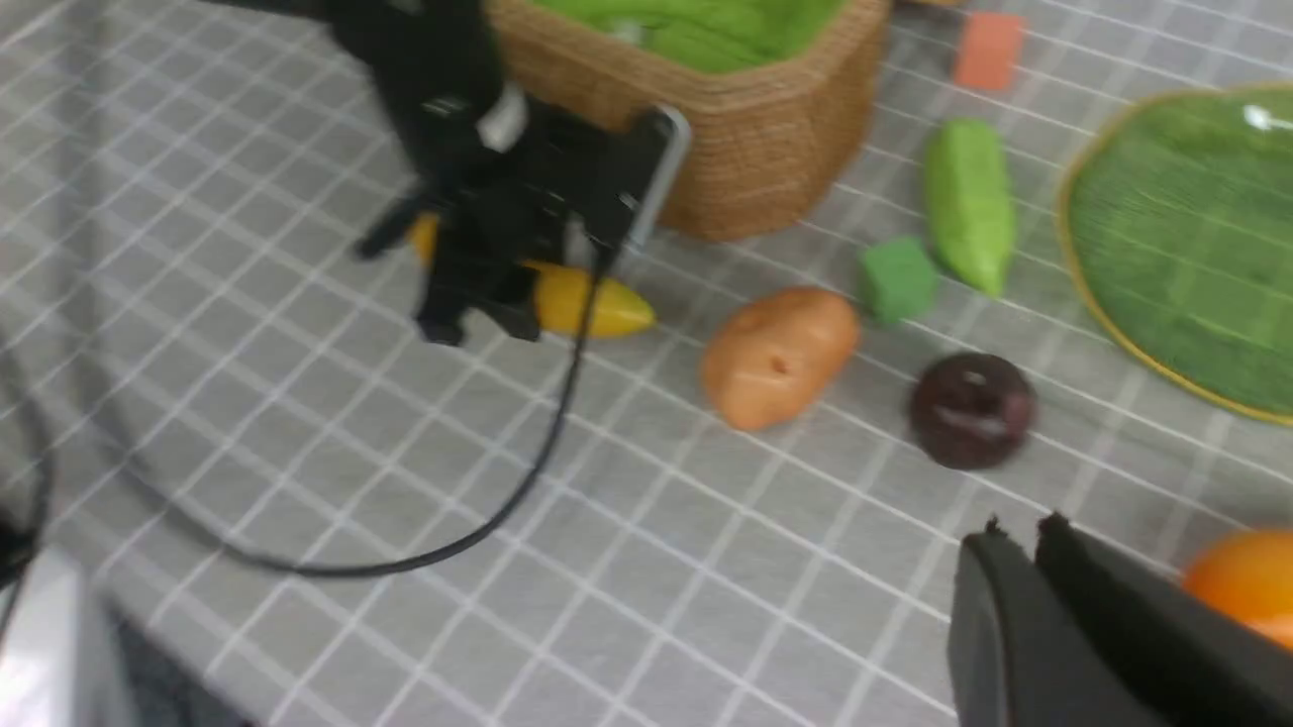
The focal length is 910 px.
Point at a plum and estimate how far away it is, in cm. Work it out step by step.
Pixel: (972, 410)
Opposite edges: (909, 410), (1034, 410)
Size in pixels = 1034 - 909 = 125 px
Physical size ~ 6.1 cm
Depth = focal length * physical size / size in pixels = 910 * 6.1 / 125 = 44.4 cm
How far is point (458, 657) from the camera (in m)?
0.468
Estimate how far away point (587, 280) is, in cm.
48.4
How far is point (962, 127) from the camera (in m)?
0.571
